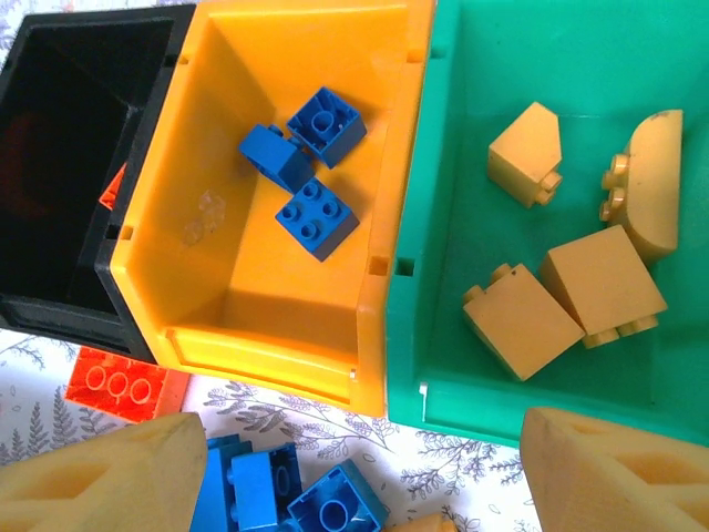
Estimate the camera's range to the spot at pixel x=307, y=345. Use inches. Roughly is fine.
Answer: About 8 in
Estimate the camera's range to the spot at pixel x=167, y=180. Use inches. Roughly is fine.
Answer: About 8 in
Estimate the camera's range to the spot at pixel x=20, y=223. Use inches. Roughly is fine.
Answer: About 10 in
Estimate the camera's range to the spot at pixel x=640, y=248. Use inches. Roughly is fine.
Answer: About 7 in
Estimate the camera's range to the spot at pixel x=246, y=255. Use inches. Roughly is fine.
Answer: About 10 in
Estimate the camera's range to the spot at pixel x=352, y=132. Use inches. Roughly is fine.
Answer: About 10 in
